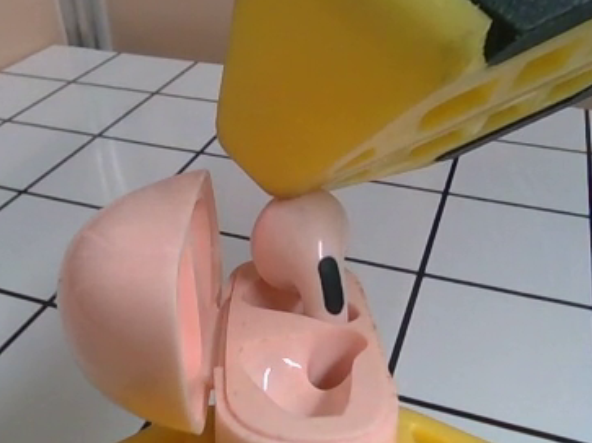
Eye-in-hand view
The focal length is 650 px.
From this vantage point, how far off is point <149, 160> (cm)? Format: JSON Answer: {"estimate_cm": 52.1}
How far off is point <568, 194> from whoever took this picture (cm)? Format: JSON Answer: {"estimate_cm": 47.2}
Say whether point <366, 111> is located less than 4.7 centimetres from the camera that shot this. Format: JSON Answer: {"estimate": false}
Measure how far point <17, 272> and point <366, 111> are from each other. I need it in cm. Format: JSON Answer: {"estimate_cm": 37.6}
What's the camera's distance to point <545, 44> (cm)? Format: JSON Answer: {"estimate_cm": 7.0}
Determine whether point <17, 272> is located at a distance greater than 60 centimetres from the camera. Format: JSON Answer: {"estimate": false}
